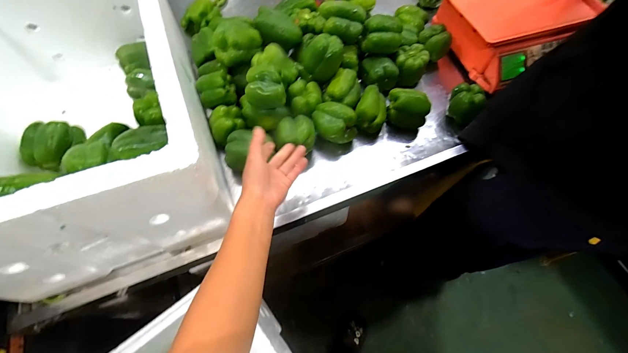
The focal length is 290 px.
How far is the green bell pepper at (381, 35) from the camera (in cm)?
66.2
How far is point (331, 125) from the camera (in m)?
0.57
